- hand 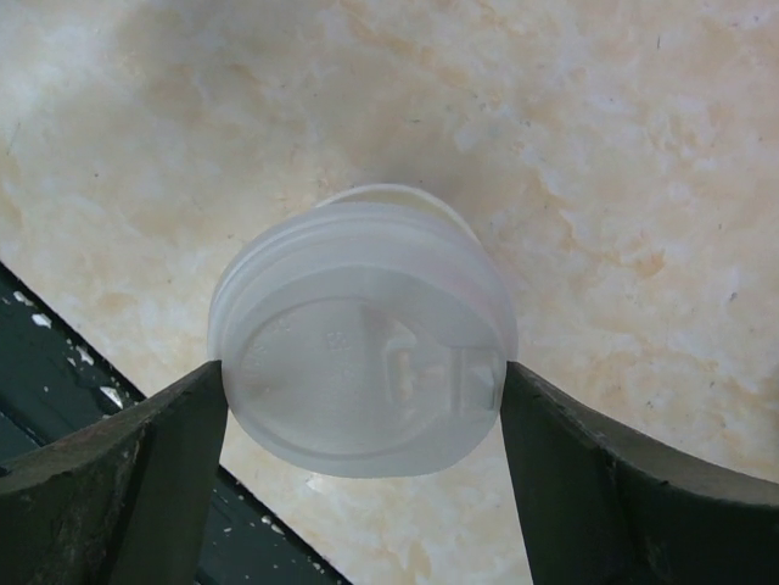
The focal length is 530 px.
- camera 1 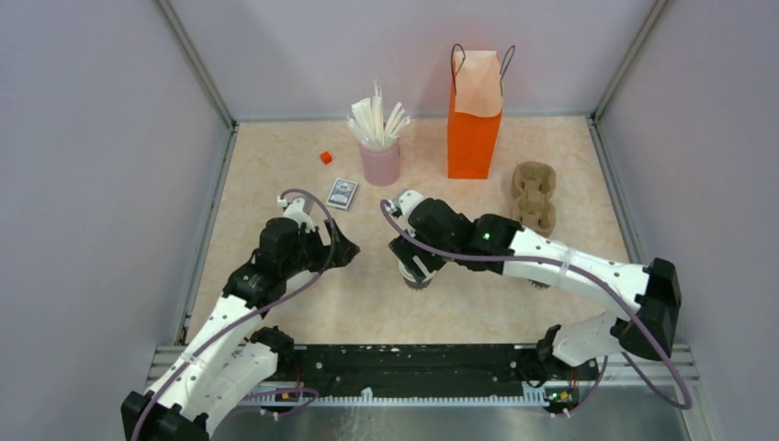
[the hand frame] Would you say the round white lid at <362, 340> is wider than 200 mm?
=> No.
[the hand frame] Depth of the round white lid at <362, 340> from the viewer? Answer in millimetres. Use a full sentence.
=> From where the picture was taken, the round white lid at <362, 340> is about 130 mm away.
